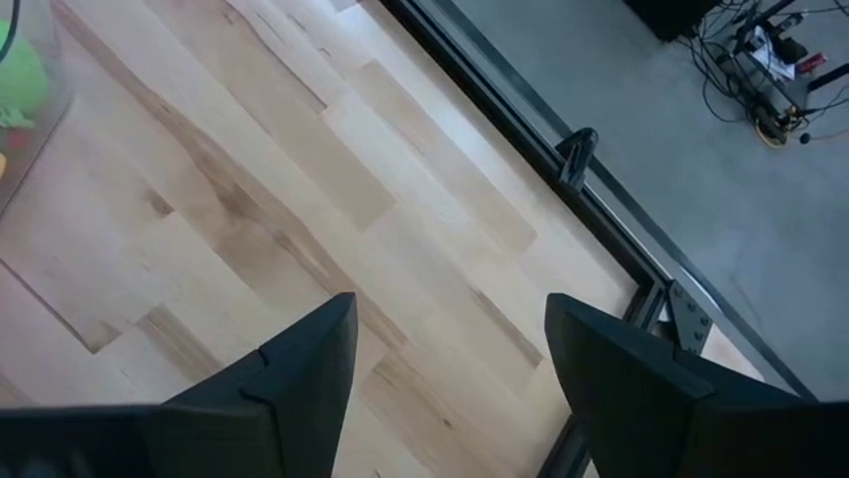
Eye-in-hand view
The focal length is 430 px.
claw alignment to the lime-green fruit (cm): left by 23.9; up by 4.9
the lime-green fruit forward separation from fingertips along the tool axis (cm): 16.3
